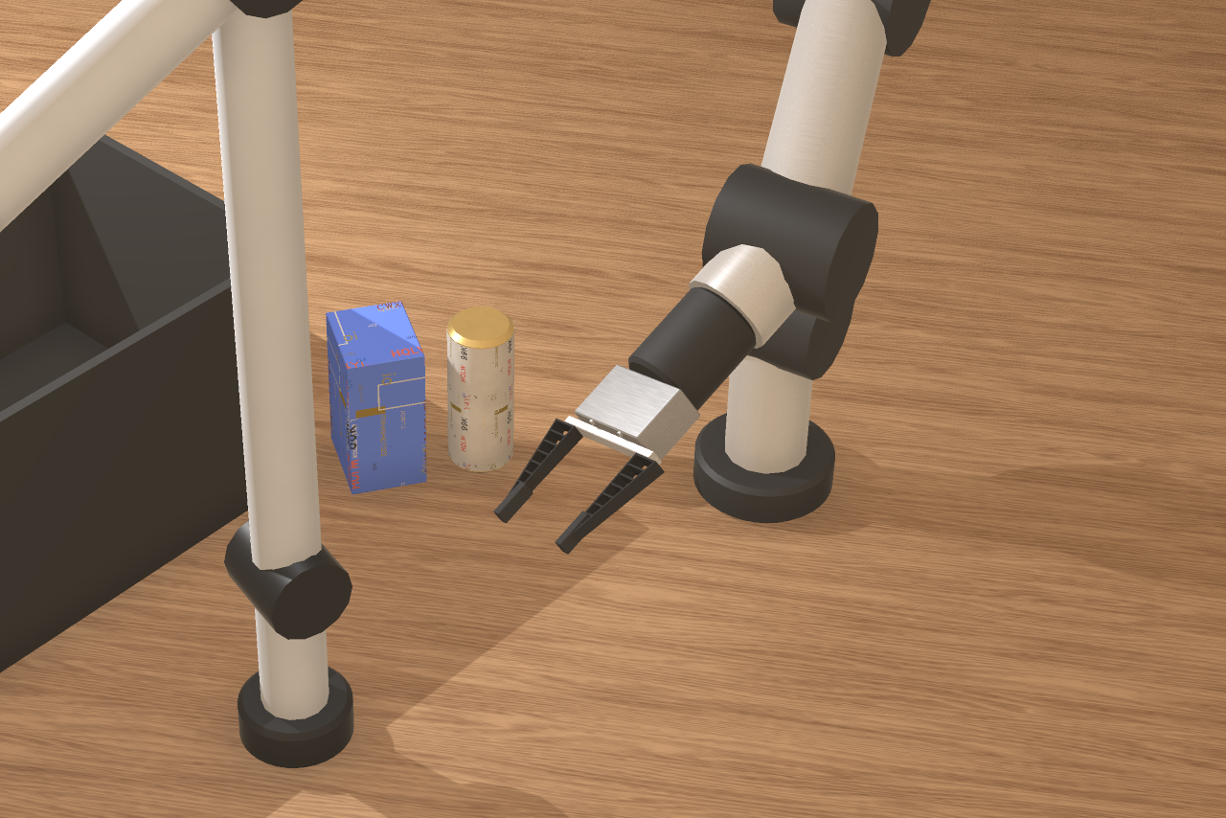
**Question:** How far does the camera sit from the box near x=376, y=397 in feet? Number only.
**Answer:** 7.1

**Question:** How far does the camera sit from the can near x=480, y=389 in feet? Number only.
**Answer:** 7.2

**Question:** How far does the camera sit from the point at x=20, y=170 in feet? Number only.
**Answer:** 5.2

